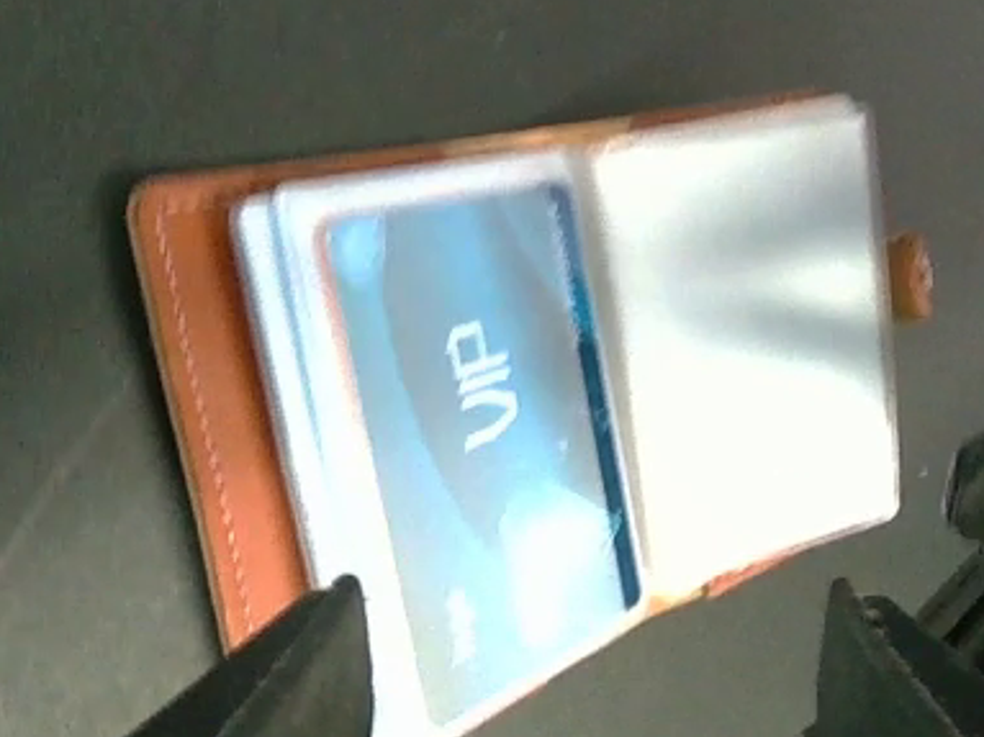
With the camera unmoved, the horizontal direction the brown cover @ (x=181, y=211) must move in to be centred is right.
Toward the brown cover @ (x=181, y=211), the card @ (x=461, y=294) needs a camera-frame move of 1.5 inches left, 0.5 inches up and 1.0 inches back.
